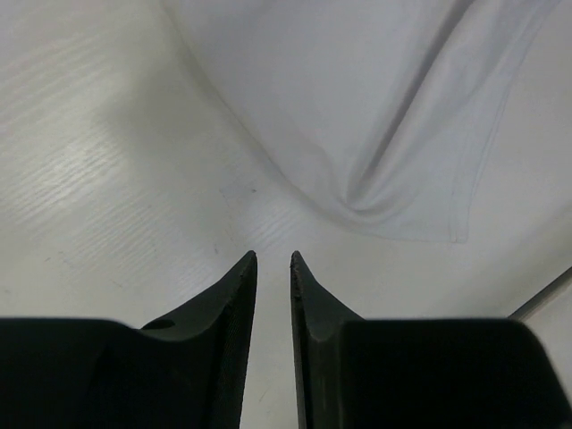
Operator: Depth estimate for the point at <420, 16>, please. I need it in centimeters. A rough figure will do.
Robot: 23 centimeters
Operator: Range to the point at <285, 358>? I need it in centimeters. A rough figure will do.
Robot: 30 centimeters
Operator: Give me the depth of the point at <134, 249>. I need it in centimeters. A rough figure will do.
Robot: 23 centimeters
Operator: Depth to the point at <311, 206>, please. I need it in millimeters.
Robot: 259 millimeters
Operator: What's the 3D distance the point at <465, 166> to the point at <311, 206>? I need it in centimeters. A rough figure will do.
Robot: 14 centimeters
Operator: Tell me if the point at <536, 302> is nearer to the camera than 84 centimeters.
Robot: Yep
